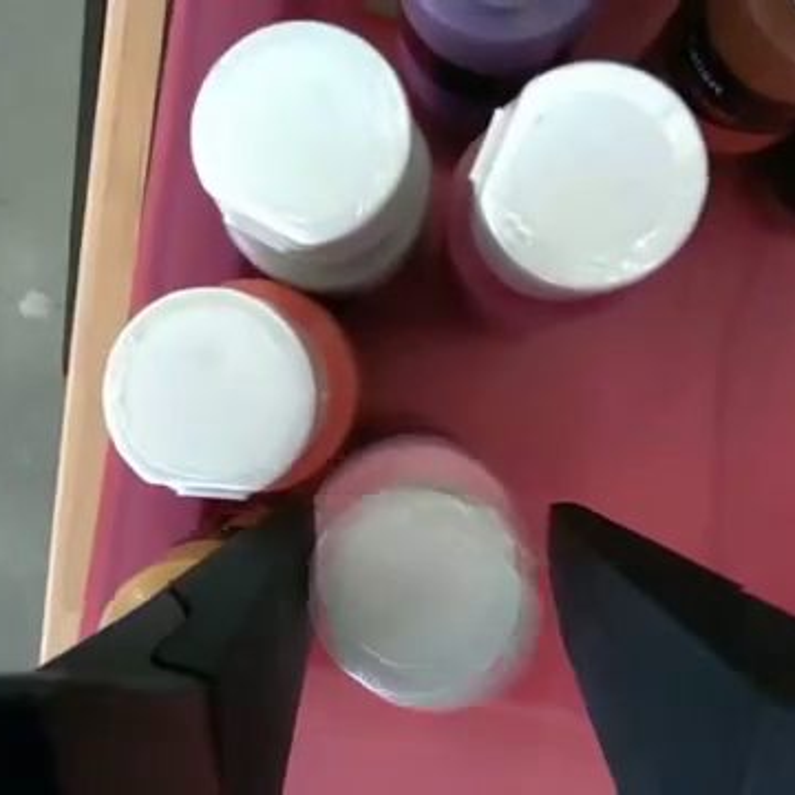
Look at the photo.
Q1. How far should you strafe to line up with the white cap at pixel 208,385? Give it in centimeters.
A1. Left 3.0 cm.

